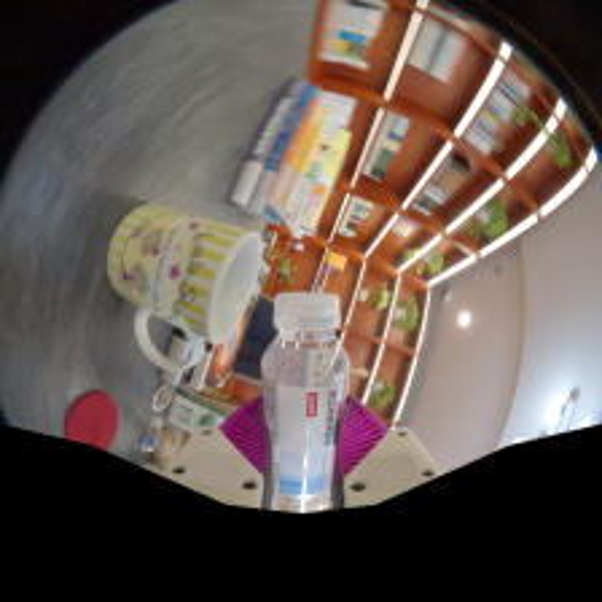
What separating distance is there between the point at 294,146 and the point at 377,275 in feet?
7.86

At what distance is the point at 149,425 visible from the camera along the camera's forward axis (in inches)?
8.90

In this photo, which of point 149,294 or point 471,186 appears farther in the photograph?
point 471,186

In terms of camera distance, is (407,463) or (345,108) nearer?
(407,463)

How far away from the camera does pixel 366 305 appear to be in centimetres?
242.5

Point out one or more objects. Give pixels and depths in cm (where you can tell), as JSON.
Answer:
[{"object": "clear plastic water bottle", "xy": [307, 399]}, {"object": "cream mug", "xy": [186, 267], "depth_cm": 11.1}]

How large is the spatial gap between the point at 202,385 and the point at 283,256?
2142mm

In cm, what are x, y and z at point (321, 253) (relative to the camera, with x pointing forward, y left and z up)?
(256.1, -20.6, 50.5)

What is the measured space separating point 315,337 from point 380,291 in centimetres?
248.4

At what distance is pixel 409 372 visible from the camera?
215.3cm

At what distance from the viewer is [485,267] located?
5.690ft

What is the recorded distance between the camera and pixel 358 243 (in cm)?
251.4

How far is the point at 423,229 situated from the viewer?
191.0 cm

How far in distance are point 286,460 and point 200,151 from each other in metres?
0.24

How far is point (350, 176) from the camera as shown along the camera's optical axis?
5.349 feet

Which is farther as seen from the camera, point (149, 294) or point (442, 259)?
point (442, 259)

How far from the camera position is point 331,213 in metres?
2.22

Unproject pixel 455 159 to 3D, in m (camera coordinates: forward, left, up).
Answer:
(1.023, -0.961, 0.878)
